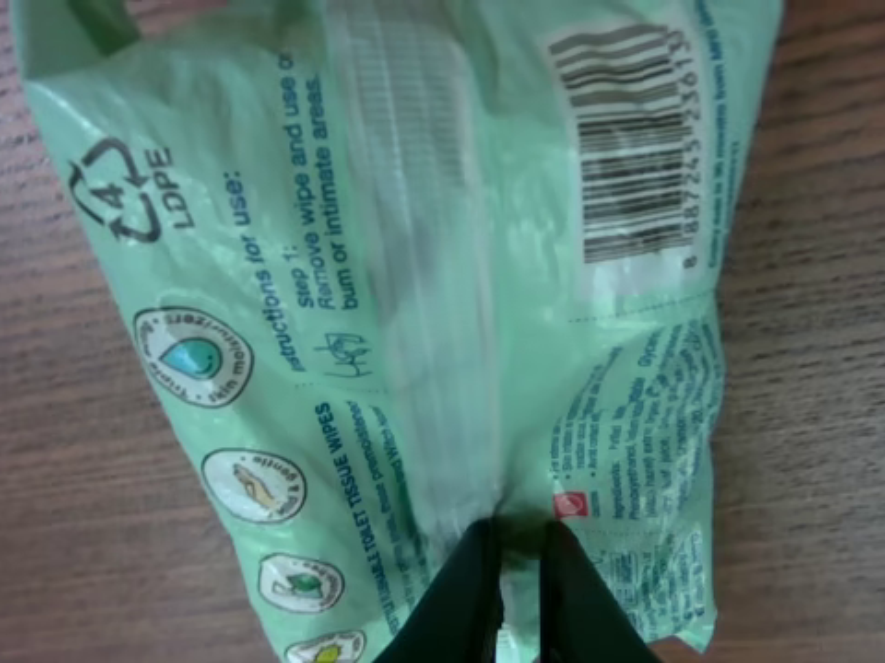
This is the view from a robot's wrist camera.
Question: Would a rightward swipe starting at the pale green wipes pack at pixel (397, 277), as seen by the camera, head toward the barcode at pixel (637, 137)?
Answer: yes

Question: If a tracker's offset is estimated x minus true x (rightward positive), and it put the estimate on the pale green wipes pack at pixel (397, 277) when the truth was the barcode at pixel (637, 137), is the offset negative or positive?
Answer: negative

